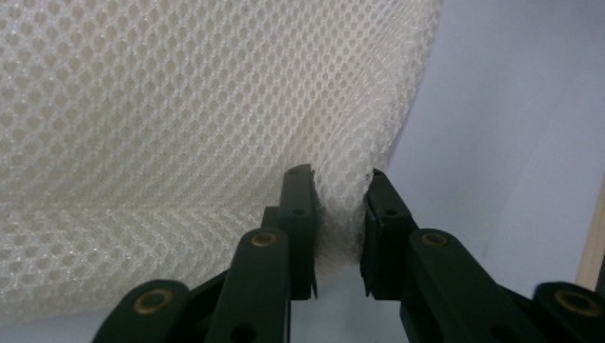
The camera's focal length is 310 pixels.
Tell me the distance between pixel (72, 142) and pixel (391, 36). Answer in inches. Format: JSON
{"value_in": 4}
Which sits closer to the camera, pixel (72, 142) or pixel (391, 36), in this frame? Format: JSON
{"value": "pixel (72, 142)"}
What depth would a depth sensor at the camera report for pixel (23, 252)? Answer in inches. Format: JSON
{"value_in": 3}
Is pixel (121, 209) farther from the camera than pixel (407, 237), or is it the other way around? Format: JSON
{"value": "pixel (121, 209)"}
From pixel (121, 209), how far is pixel (23, 252)? Answer in inches. Format: JSON
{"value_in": 1}
